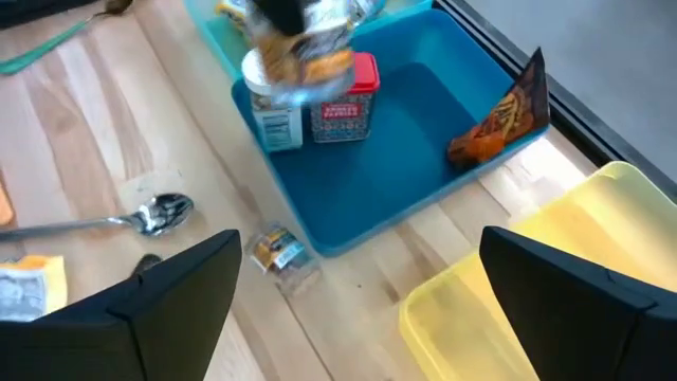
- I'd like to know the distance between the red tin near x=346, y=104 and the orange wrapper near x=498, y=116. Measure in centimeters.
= 14.0
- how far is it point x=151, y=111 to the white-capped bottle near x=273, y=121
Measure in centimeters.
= 16.7
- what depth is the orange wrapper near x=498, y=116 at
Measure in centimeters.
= 31.4
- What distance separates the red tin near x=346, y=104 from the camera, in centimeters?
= 32.1
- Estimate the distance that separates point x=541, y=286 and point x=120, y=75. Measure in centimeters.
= 46.6
